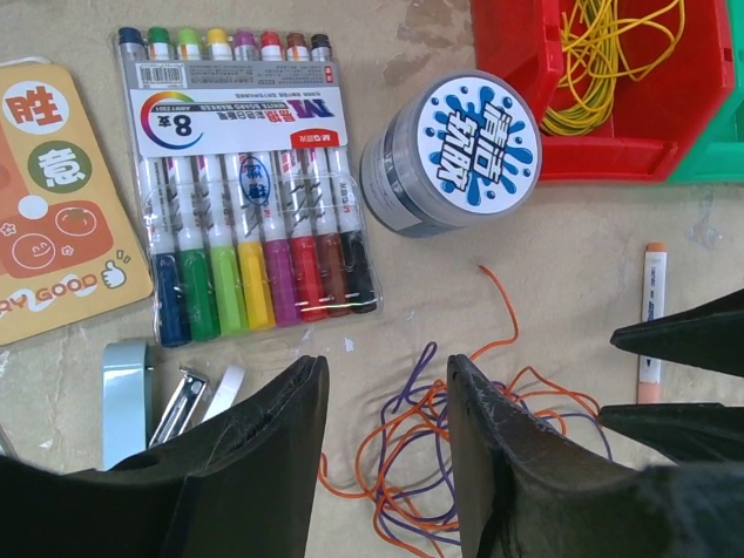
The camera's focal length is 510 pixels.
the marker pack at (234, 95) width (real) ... 9.5 centimeters
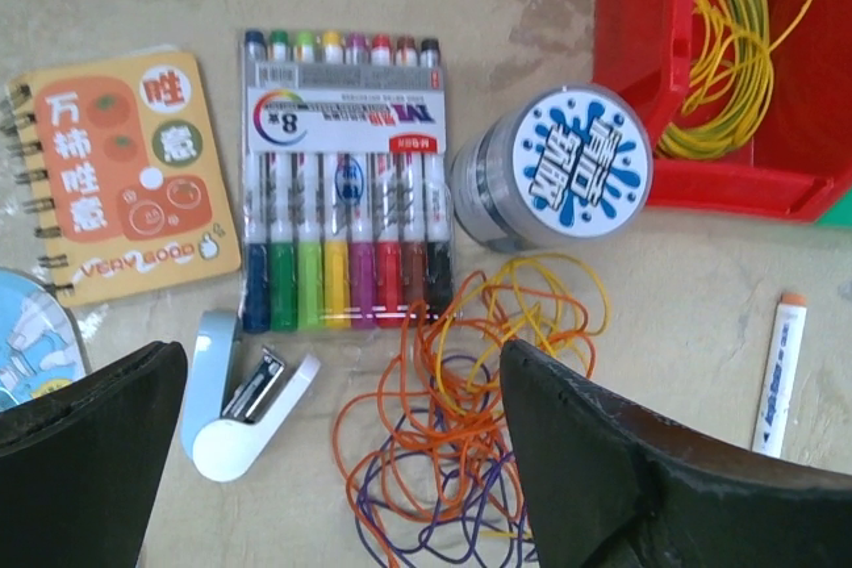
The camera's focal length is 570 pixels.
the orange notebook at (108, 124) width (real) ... 7.9 centimeters
